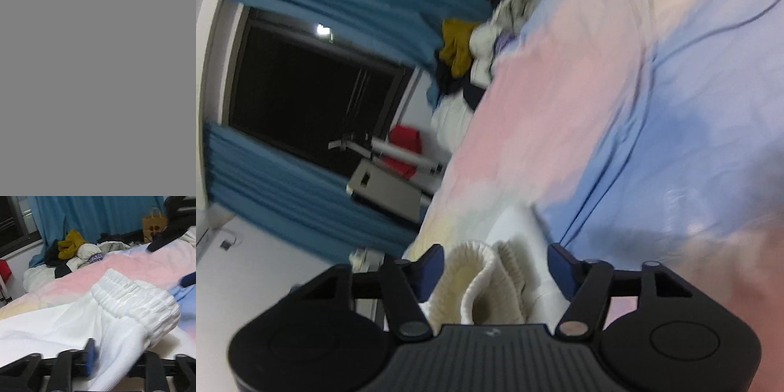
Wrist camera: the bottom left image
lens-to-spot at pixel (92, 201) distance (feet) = 5
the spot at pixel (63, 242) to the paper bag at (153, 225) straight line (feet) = 3
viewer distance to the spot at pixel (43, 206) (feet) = 5
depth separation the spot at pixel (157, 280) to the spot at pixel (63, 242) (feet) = 3
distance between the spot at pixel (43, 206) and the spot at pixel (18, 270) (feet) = 2
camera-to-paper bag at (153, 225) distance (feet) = 5
